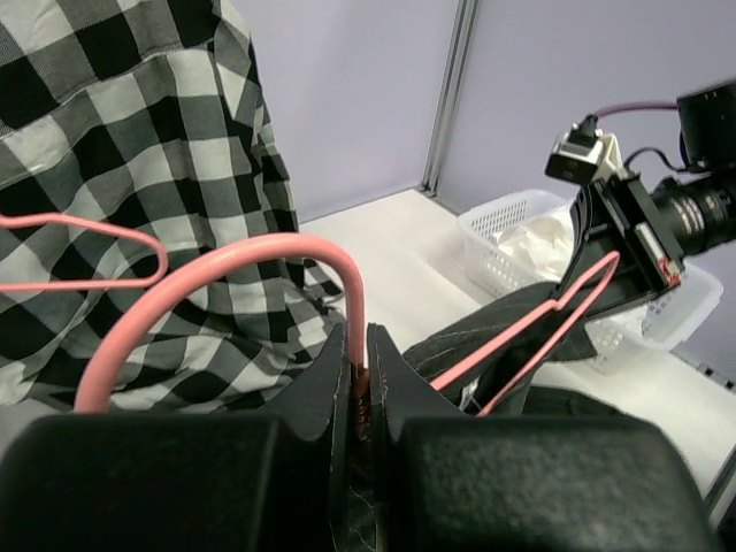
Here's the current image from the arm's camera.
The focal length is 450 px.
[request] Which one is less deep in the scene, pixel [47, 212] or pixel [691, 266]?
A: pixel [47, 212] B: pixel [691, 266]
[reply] A
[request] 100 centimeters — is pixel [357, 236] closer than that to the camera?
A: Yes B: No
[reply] A
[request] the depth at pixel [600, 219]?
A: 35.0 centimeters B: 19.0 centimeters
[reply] A
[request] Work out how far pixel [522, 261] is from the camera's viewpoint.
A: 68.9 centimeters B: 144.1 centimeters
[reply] A
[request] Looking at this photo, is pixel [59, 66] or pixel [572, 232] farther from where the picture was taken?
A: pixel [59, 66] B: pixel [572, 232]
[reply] B
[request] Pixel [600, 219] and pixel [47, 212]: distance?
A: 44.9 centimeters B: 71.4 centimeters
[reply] A
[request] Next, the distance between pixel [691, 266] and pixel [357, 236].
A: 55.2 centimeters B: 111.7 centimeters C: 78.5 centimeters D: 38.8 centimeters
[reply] A
